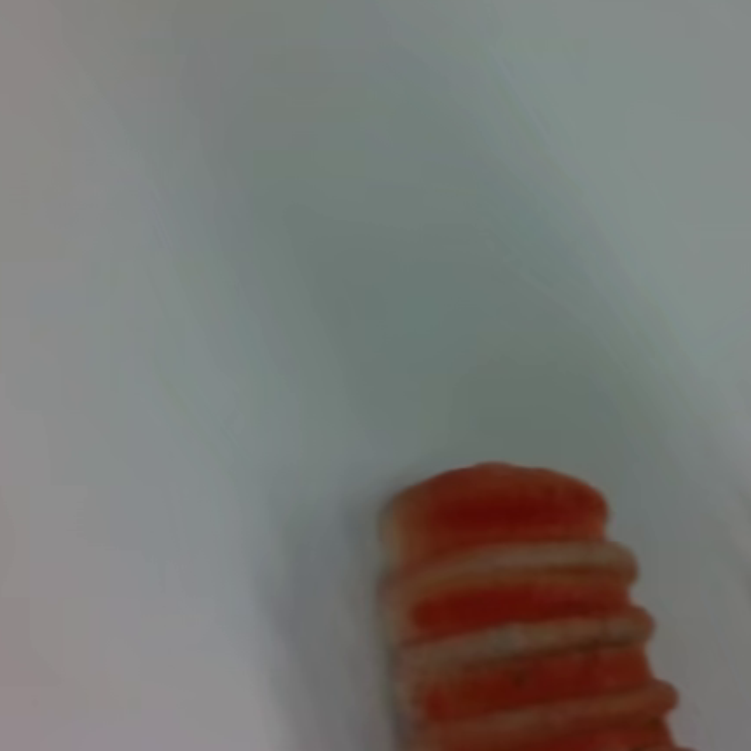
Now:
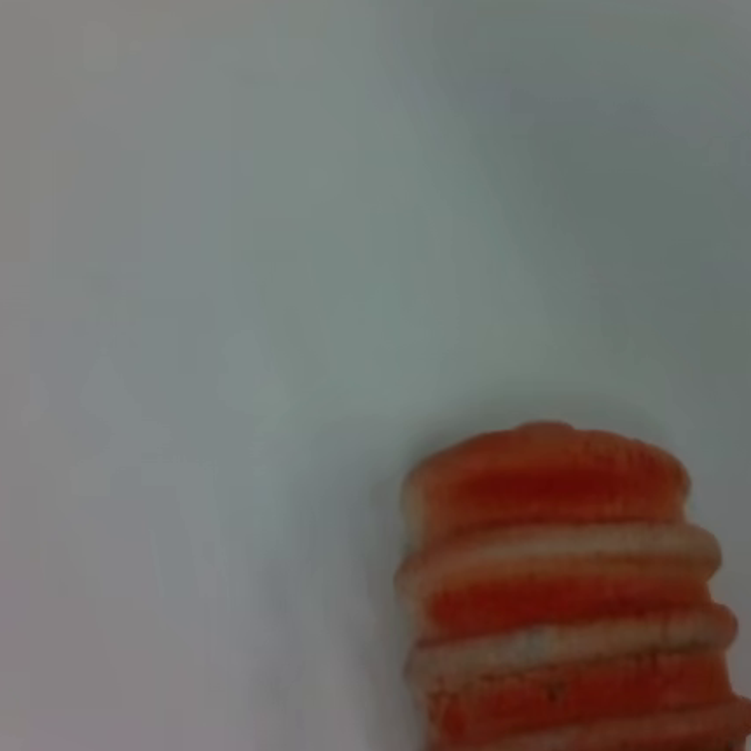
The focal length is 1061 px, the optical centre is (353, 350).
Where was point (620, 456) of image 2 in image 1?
[558, 493]
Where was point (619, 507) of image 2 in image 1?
[560, 531]
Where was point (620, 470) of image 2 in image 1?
[559, 503]
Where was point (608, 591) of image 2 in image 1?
[558, 595]
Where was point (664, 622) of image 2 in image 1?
[601, 621]
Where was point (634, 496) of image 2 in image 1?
[571, 524]
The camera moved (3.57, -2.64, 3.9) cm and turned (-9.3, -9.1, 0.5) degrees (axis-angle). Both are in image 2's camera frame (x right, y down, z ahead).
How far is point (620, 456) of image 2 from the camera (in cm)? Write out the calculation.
Same point in image 1: (558, 493)
Lens distortion: small
Corrected for the turn = (558, 493) rotated by (9.3, 9.1, -0.5) degrees = (738, 319)
Shift in y = 319 - 456 = -137 px
Pixels from centre = 319 - 350 = -31 px
Depth = (focal length * move down - pixels from centre * move ahead) / shift = (1061 * (-2.64) - (-31) * 3.9) / (-137) = (-2801.04 - (-120.9)) / (-137) = -2680.14 / (-137) = 19.6 cm
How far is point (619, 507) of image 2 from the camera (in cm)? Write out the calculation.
Same point in image 1: (560, 531)
Lens distortion: small
Corrected for the turn = (560, 531) rotated by (9.3, 9.1, -0.5) degrees = (739, 358)
Shift in y = 358 - 507 = -149 px
Pixels from centre = 358 - 350 = 8 px
Depth = (focal length * move down - pixels from centre * move ahead) / shift = (1061 * (-2.64) - 8 * 3.9) / (-149) = (-2801.04 - 31.2) / (-149) = -2832.24 / (-149) = 19.0 cm
